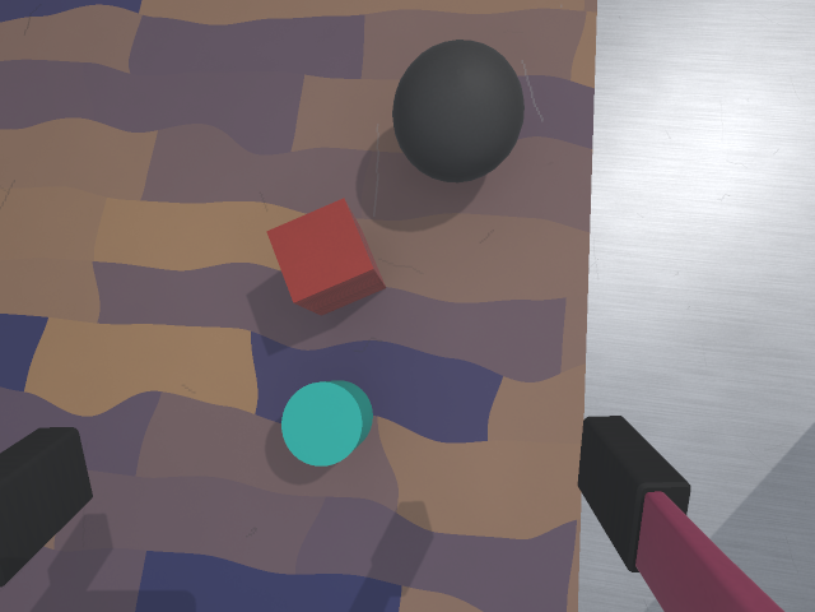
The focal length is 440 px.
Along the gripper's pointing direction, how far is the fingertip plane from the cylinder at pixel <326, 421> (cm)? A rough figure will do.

5

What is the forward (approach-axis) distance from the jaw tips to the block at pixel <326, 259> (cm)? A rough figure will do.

6

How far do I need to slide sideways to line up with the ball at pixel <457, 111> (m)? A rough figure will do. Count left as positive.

-0.03

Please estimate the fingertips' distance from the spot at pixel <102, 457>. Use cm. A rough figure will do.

13

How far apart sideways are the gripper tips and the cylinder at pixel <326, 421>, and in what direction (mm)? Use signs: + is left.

+10

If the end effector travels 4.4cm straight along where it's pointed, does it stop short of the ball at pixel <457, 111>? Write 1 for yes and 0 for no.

1

